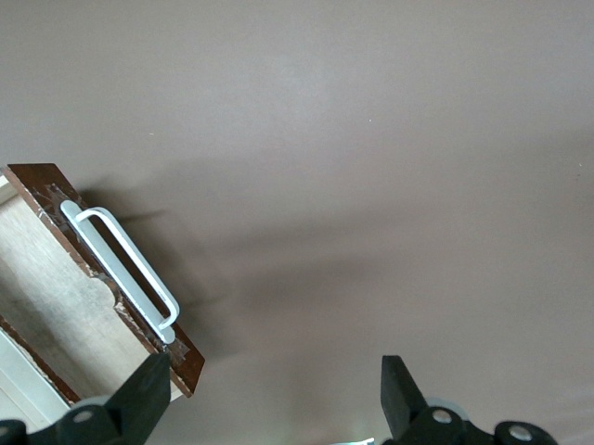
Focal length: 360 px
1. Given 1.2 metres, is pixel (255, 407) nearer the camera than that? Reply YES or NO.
YES
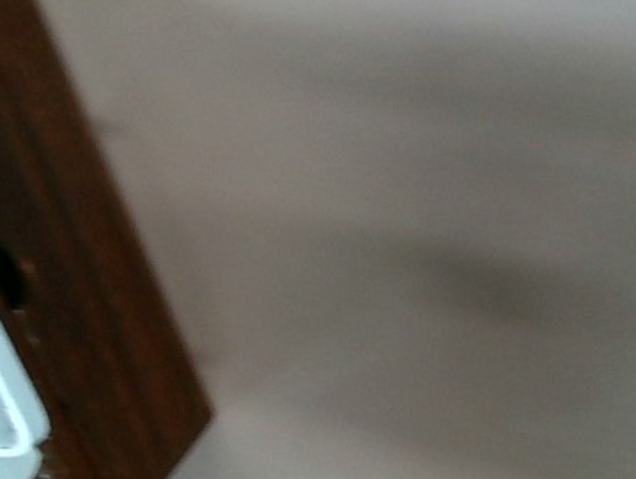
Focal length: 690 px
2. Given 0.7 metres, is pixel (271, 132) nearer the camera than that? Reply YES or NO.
YES
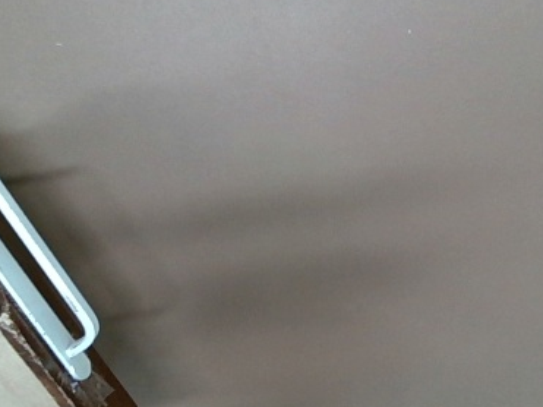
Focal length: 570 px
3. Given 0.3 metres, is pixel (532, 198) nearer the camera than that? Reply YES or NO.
NO
